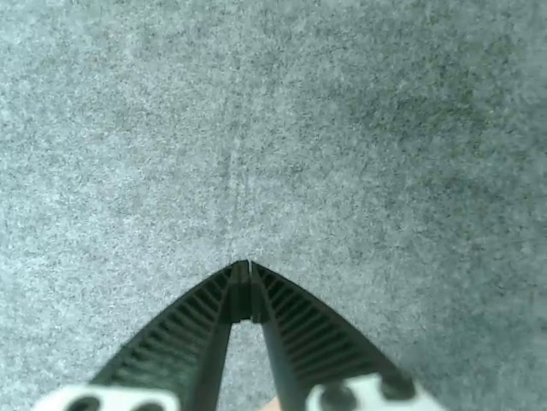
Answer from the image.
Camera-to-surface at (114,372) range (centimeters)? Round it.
~9 cm.
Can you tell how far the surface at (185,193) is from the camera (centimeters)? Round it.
~21 cm.
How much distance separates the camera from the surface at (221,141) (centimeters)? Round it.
~21 cm.
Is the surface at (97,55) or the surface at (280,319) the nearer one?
The surface at (280,319).
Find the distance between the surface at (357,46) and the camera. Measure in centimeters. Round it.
~19 cm.
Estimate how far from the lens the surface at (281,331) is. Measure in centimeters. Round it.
~10 cm.
